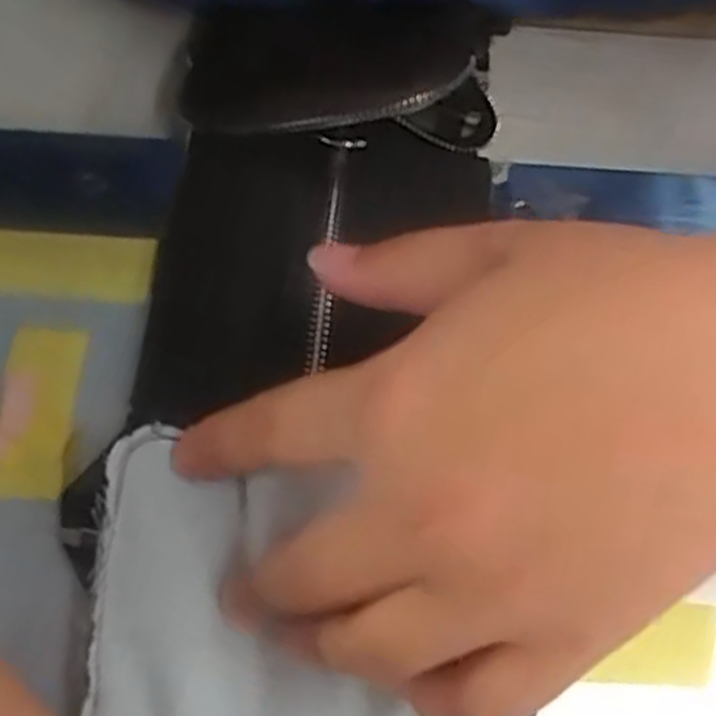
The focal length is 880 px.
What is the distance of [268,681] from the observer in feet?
0.841

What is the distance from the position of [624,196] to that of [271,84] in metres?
0.136

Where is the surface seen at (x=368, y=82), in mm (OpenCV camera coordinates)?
(4, -95, 306)

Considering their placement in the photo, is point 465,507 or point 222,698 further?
point 222,698

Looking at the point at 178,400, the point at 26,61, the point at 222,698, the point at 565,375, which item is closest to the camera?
the point at 565,375

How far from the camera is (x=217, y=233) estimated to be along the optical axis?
1.038 feet

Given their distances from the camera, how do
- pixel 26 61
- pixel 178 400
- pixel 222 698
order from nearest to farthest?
1. pixel 222 698
2. pixel 178 400
3. pixel 26 61

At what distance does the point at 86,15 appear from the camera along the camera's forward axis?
382 millimetres

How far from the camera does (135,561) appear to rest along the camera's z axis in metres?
0.259

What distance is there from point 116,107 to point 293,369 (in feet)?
0.496

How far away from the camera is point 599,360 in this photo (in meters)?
0.189

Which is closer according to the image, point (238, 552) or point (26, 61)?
point (238, 552)

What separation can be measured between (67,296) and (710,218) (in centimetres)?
23.0

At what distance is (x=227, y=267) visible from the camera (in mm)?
310

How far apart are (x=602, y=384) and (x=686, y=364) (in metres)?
0.018

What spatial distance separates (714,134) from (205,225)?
208mm

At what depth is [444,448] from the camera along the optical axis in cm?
19.2

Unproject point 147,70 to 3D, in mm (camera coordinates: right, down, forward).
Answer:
(-88, -120, 370)

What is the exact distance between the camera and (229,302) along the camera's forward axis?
1.000 feet

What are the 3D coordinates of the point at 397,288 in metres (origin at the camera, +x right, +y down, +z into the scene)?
(0.011, -0.019, 0.247)

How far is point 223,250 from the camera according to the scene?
313 mm

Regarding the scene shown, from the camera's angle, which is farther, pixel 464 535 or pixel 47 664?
pixel 47 664

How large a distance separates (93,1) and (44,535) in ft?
0.780
